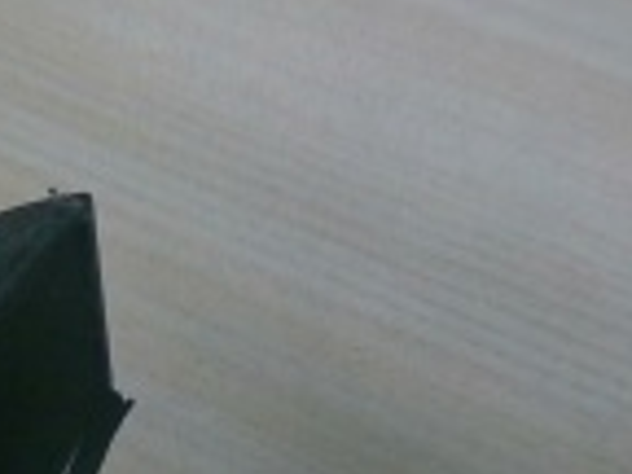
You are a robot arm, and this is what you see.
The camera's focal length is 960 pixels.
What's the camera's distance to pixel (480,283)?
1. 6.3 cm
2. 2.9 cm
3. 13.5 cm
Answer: 3
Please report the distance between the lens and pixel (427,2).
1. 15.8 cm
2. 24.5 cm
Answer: 1
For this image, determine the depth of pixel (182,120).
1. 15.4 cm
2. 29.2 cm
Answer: 1
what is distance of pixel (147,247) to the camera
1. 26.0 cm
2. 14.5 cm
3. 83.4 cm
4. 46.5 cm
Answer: 2
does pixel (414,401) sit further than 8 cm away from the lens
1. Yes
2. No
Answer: 1
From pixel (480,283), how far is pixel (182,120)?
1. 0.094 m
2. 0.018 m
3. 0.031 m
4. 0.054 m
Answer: 4
